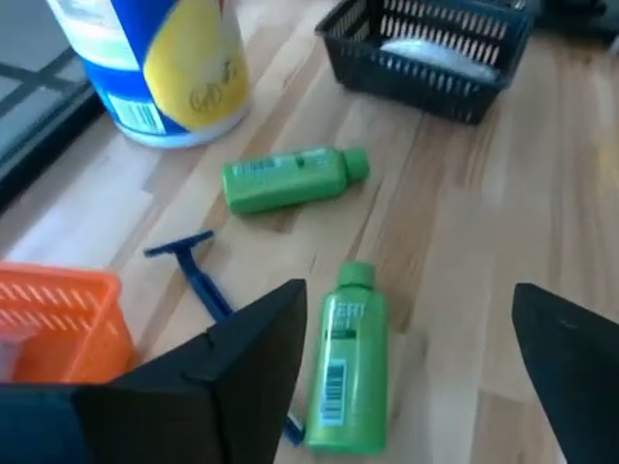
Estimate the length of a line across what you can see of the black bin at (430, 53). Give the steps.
Physical size ~ 15.8 cm
Edges: (320, 23), (515, 72)
Apparent size = sqrt((515 - 320)**2 + (72 - 23)**2) = 201 px
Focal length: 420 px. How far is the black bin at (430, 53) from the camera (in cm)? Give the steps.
Depth = focal length * physical size / apparent size = 420 * 15.8 / 201 = 33.0 cm
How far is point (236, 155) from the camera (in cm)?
31.6
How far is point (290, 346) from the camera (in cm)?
9.1
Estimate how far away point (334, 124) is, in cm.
34.1
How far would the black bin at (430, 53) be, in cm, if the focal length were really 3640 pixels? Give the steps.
Depth = focal length * physical size / apparent size = 3640 * 15.8 / 201 = 286.1 cm
